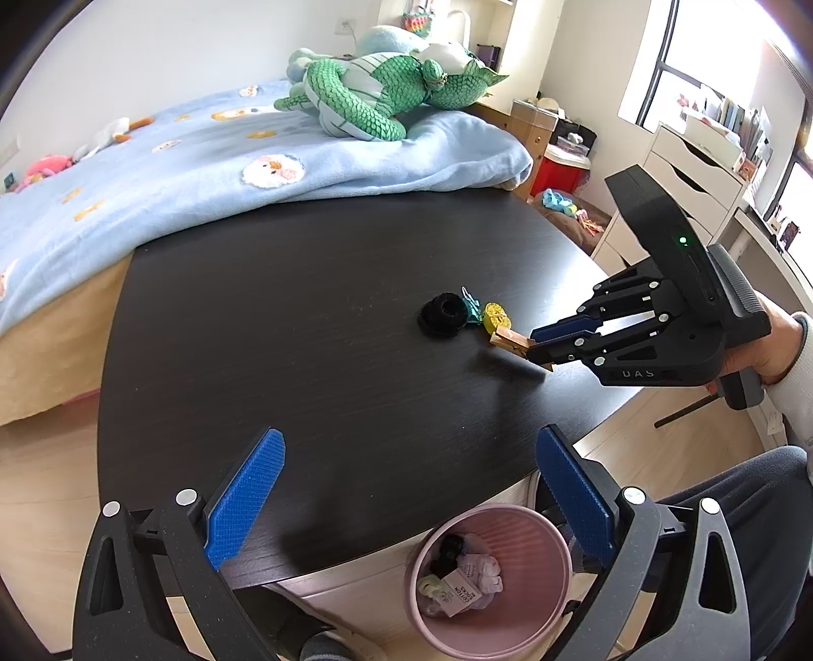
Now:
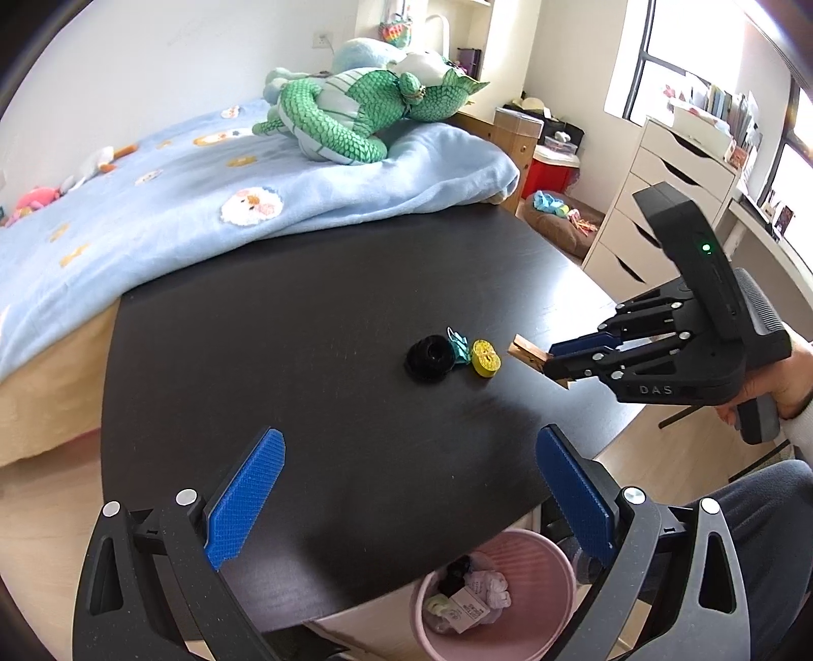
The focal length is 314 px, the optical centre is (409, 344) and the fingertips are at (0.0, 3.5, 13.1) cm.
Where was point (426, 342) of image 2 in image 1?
[441, 299]
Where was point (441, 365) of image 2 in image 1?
[455, 321]
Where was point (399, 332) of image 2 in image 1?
[414, 292]
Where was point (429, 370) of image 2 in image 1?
[443, 325]
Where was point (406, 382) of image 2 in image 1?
[419, 336]
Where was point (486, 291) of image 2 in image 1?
[497, 265]
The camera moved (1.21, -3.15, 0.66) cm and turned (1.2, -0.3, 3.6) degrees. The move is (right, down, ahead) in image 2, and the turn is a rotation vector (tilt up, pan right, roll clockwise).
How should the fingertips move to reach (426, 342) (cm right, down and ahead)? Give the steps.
In image 1: (441, 299)
Lens distortion: small
Without the rotation = (441, 299) rotated by (-1.2, 0.3, -3.6) degrees = (440, 304)
Disparity in y = 304 - 342 = -38 px
Pixels from centre = 304 - 344 = -40 px
Depth = (focal length × move down - pixels from centre × move ahead) / disparity = (314 × (-3.15) - (-40) × 0.66) / (-38) = (-989.1 - (-26.4)) / (-38) = -962.7 / (-38) = 25.3 cm
Right of the camera = (x - centre x) × depth / focal length = (426 - 409) × 25.3 / 314 = 1.4 cm
Down from the camera = (y - centre y) × depth / focal length = (342 - 344) × 25.3 / 314 = -0.2 cm
Offset = (right, down, depth) - fingertips = (1.4, -0.2, 25.3) - (0.0, 3.5, 13.1) = (1.4, -3.7, 12.2) cm
Between the fingers? no
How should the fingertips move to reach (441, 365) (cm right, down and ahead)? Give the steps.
In image 1: (455, 321)
Lens distortion: small
Without the rotation = (455, 321) rotated by (-1.2, 0.3, -3.6) degrees = (455, 325)
Disparity in y = 325 - 365 = -40 px
Pixels from centre = 325 - 344 = -19 px
Depth = (focal length × move down - pixels from centre × move ahead) / disparity = (314 × (-3.15) - (-19) × 0.66) / (-40) = (-989.1 - (-12.54)) / (-40) = -976.56 / (-40) = 24.4 cm
Right of the camera = (x - centre x) × depth / focal length = (441 - 409) × 24.4 / 314 = 2.5 cm
Down from the camera = (y - centre y) × depth / focal length = (365 - 344) × 24.4 / 314 = 1.6 cm
Offset = (right, down, depth) - fingertips = (2.5, 1.6, 24.4) - (0.0, 3.5, 13.1) = (2.5, -1.9, 11.3) cm
Between the fingers? no
